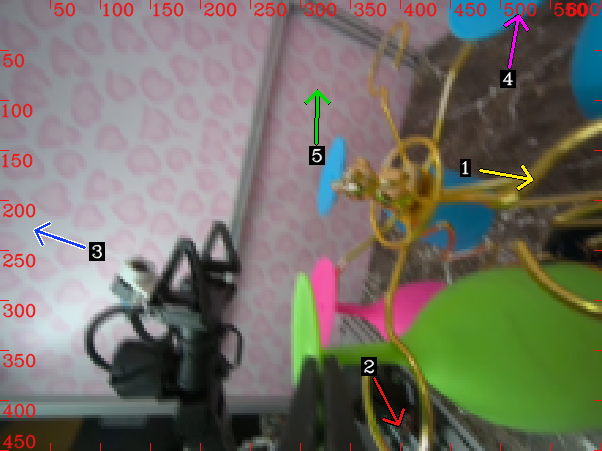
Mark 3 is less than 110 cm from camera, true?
Yes.
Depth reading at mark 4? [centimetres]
8.6 cm.
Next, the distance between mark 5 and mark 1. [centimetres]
71.5 cm.
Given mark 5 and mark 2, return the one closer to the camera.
Mark 2.
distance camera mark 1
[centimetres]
7.7 cm.
